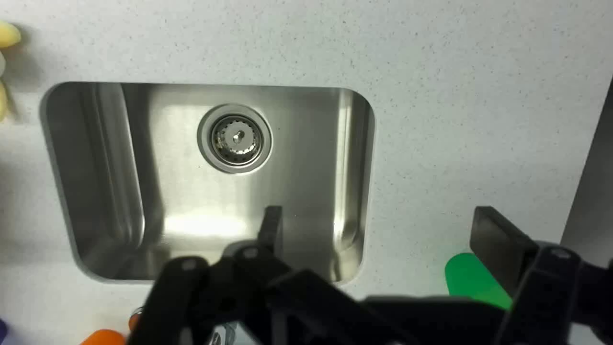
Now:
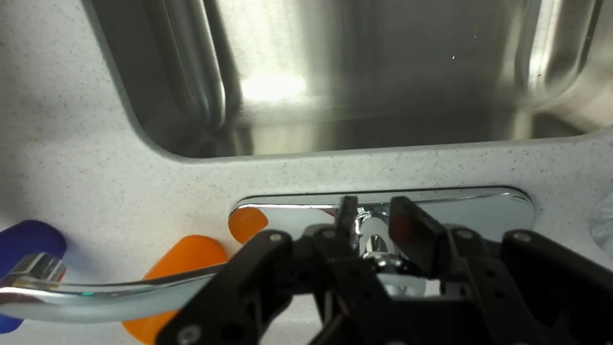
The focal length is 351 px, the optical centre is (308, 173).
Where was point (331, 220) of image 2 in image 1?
hidden
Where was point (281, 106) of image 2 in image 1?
[184, 235]
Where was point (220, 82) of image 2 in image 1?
[142, 215]
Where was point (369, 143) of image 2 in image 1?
hidden
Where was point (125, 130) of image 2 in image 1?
[69, 261]
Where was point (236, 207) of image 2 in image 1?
[136, 312]
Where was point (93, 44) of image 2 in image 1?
[60, 217]
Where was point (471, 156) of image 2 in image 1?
hidden
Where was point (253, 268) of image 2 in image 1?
on the gripper
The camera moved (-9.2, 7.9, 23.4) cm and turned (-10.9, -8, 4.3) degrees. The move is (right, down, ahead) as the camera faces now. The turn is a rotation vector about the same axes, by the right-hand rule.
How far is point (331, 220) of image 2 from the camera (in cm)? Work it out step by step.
In image 1: hidden, so can't triangulate
Estimated depth ≈ 30.4 cm
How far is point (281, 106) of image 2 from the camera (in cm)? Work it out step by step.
In image 1: (184, 235)
Lens distortion: small
With the camera's turn undone = (184, 235) rotated by (10.9, 8, -4.3) degrees = (241, 173)
Shift in y = 173 - 106 = 67 px
Pixels from centre = 173 - 173 = 0 px
Depth = (focal length * move down - pixels from centre * move ahead) / shift = (351 * 7.9 - 0 * 23.4) / 67 = (2772.9 - 0) / 67 = 2772.9 / 67 = 41.4 cm
